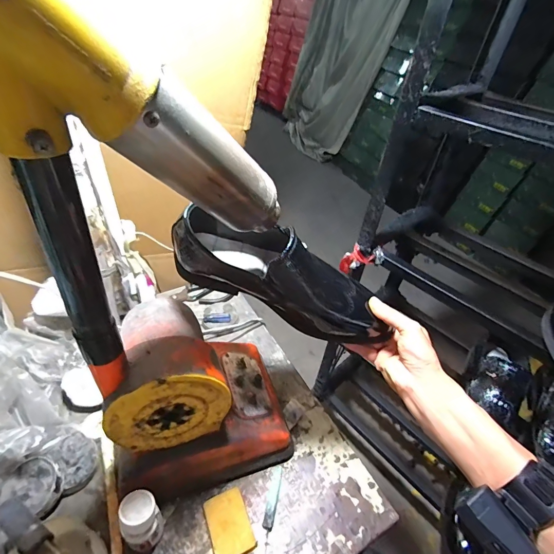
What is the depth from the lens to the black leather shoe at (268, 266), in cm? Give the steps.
Edge pixels: (172, 234), (390, 331)
Actual span across the line of sight: about 28.3 cm
Span in pixels = sqrt((390 - 172)^2 + (331 - 234)^2) = 239 px
Focal length: about 340 px
Distance from the camera = focal length * actual span / span in pixels = 340 * 28.3 / 239 = 40.3 cm
